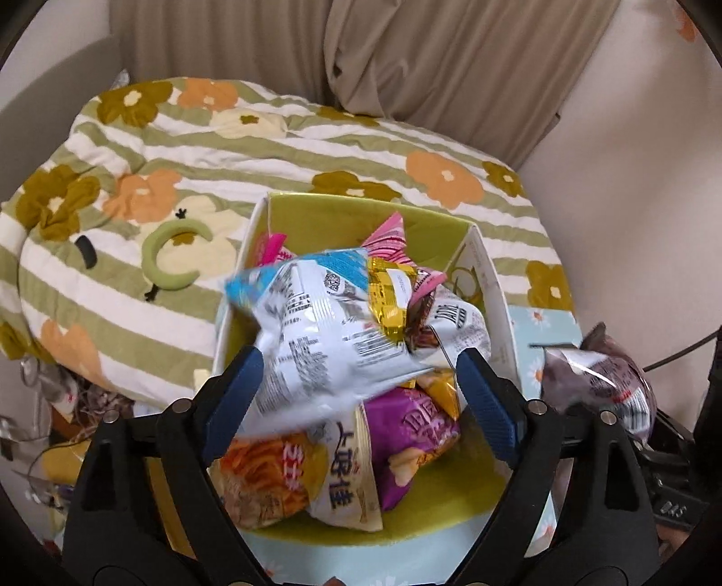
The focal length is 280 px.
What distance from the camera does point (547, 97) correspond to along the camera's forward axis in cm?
87.8

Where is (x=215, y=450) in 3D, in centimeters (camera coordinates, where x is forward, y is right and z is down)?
(6.4, -4.4, 5.4)

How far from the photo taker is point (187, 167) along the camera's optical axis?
24.83 inches

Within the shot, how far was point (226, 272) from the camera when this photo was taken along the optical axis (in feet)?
1.716

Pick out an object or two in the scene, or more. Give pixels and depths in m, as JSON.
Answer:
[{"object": "yellow-green box", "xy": [485, 289], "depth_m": 0.285}, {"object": "striped flower quilt", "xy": [181, 149], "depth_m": 0.635}]

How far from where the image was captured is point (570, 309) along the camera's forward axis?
2.364 ft

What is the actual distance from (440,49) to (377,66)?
27.4 cm

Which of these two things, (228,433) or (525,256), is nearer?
(228,433)

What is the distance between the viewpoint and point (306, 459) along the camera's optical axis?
129mm

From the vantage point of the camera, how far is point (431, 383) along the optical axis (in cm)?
21.1

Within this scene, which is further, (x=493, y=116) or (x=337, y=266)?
(x=493, y=116)

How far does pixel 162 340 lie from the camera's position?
420 millimetres

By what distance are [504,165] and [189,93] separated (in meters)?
1.366

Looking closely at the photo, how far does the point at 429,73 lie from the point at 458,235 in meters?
0.997

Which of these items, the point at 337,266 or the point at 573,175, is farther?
the point at 573,175

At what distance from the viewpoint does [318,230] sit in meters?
0.303

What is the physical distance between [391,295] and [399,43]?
3.523 ft

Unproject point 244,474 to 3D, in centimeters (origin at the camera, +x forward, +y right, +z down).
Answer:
(11.7, -6.5, 11.2)
